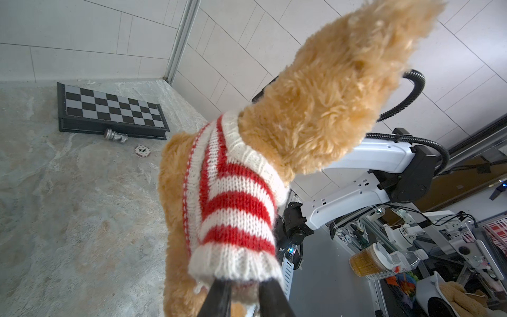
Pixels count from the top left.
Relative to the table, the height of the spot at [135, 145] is 0 centimetres.
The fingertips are 34 centimetres off the table.
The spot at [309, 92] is 41 centimetres above the table.
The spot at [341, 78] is 42 centimetres above the table.
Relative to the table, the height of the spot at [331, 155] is 39 centimetres.
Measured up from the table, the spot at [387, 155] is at 39 centimetres.
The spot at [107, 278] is 0 centimetres above the table.
